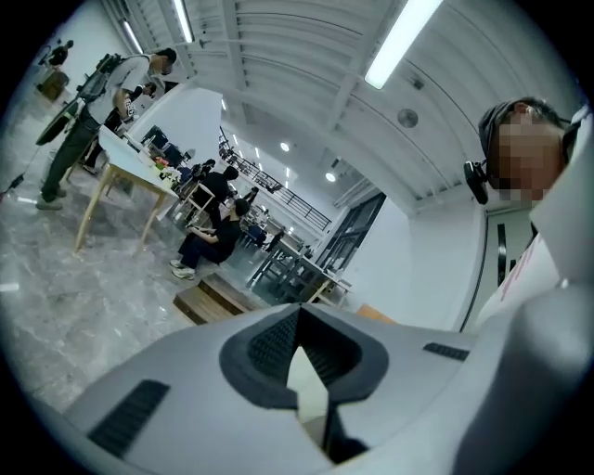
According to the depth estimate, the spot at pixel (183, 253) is 1.13 metres from the camera.
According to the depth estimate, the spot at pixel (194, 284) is 1.12 metres from the camera.
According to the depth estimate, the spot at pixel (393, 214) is 2.26 metres from the camera.
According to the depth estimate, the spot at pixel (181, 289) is 0.93 metres from the camera.
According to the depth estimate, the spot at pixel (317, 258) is 5.00 metres from the camera.
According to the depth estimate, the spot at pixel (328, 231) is 4.97 metres from the camera.
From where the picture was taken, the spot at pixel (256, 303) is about 1.34 metres away.
